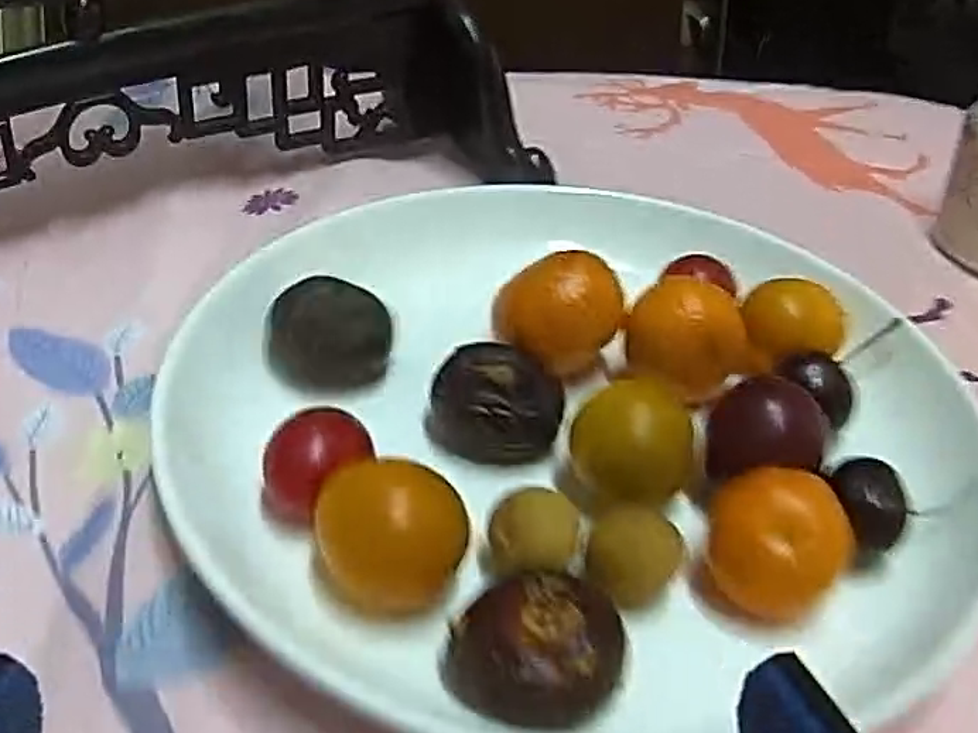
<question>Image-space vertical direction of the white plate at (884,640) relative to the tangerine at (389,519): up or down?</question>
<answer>down</answer>
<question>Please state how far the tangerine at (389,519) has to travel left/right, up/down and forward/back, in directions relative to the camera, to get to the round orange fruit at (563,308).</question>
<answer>right: 54 mm, up: 57 mm, forward: 66 mm</answer>
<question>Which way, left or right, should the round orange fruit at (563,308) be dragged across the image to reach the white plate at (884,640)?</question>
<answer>right</answer>
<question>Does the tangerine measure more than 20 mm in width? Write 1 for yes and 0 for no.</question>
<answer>1</answer>
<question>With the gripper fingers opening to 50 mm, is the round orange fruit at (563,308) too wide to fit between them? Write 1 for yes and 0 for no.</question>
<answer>0</answer>
